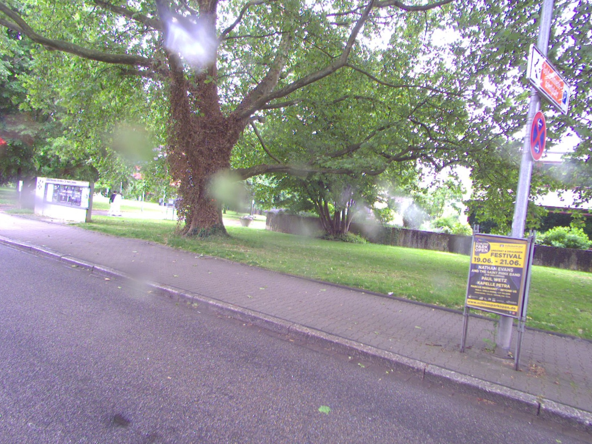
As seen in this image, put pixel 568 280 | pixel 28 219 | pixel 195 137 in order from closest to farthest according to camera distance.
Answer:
pixel 195 137 < pixel 568 280 < pixel 28 219

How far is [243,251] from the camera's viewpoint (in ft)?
38.8

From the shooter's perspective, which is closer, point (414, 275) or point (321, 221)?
point (414, 275)

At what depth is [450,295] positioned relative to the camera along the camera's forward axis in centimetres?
757

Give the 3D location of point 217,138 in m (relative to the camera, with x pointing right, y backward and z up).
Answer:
(-2.72, -13.10, 2.80)

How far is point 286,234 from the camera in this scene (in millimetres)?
27818

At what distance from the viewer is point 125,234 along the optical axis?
1350 cm

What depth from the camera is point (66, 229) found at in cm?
1456

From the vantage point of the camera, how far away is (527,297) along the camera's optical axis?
4072mm

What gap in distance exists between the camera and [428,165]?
1743 cm

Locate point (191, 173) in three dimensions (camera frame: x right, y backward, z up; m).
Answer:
(-3.61, -12.98, 1.62)

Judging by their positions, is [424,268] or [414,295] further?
[424,268]

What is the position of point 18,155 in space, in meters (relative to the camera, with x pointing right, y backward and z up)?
(-20.96, -29.31, 4.79)

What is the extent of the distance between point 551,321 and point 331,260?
6963 mm

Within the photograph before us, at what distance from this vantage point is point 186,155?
44.0 feet

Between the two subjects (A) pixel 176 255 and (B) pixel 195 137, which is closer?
(A) pixel 176 255

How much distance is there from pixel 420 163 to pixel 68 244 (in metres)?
13.7

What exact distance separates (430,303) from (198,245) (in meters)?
7.57

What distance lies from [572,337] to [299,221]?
2427cm

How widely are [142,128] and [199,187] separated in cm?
1052

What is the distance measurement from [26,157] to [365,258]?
2850 cm

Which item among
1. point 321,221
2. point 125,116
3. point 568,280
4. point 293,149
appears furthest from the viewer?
point 321,221

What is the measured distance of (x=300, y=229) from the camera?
96.3 feet
